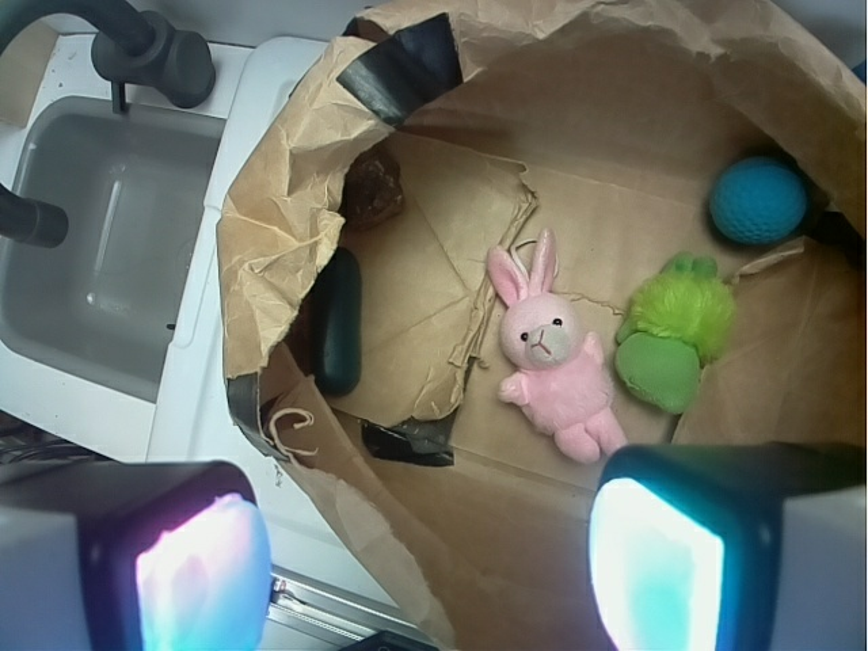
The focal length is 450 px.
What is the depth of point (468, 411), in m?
0.24
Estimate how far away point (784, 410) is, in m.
0.21
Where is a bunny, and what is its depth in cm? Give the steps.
Location: (562, 387)
Edges: (521, 268), (574, 459)
Span in pixels = √((574 − 521)² + (459 − 268)²) = 198 px
True span ≈ 9.4 cm
Depth = focal length × true span / span in pixels = 450 × 9.4 / 198 = 21.4 cm
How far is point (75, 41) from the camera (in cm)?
30.6
